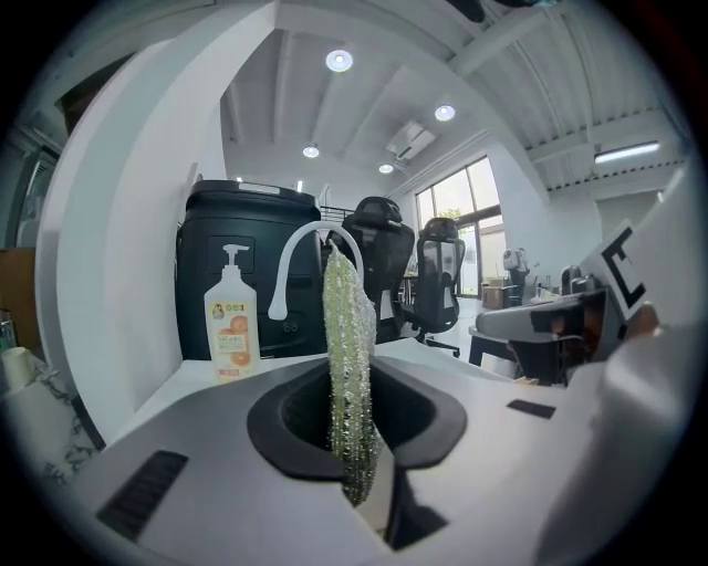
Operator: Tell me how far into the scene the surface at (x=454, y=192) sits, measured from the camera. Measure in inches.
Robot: 187.6 inches
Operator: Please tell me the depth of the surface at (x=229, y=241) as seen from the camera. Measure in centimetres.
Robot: 45.2 centimetres
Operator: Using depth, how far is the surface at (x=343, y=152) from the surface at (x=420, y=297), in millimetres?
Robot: 5975 millimetres
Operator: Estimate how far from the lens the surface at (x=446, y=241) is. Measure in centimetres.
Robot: 111.5 centimetres
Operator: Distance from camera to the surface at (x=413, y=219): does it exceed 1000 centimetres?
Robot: No
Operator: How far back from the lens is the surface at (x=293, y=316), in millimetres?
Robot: 563 millimetres
